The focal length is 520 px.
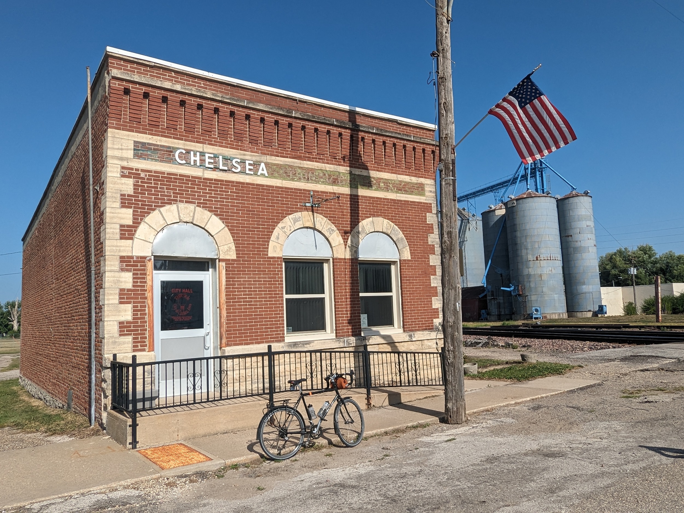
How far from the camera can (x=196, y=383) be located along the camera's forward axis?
964 centimetres

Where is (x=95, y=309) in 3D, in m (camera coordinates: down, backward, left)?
(0.96, -9.45, 4.47)

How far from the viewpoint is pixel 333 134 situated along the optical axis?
12172 mm

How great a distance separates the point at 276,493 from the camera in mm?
5688

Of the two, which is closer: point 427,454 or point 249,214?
point 427,454

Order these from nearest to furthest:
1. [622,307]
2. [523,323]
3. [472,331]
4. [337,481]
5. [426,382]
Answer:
[337,481]
[426,382]
[472,331]
[523,323]
[622,307]

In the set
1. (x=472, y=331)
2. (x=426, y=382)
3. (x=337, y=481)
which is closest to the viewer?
(x=337, y=481)

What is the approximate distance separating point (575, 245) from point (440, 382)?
130ft

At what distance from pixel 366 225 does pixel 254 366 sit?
425cm

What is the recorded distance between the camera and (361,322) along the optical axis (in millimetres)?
12242

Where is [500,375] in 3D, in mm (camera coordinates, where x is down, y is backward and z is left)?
(3195, -14023, -4266)

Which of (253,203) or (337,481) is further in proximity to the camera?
(253,203)

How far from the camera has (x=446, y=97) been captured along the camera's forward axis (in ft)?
30.7

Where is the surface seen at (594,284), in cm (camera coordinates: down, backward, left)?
(249, -4644, -2246)

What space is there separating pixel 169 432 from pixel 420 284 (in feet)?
23.7

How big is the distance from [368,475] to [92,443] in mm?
4617

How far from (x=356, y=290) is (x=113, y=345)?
17.4ft

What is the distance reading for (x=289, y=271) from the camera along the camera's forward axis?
11.3m

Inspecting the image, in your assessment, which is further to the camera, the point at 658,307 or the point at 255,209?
the point at 658,307

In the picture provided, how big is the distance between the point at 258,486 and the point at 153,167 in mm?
6122

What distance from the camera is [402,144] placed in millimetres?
13352

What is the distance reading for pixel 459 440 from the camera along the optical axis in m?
7.68

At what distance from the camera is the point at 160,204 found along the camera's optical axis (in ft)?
31.4
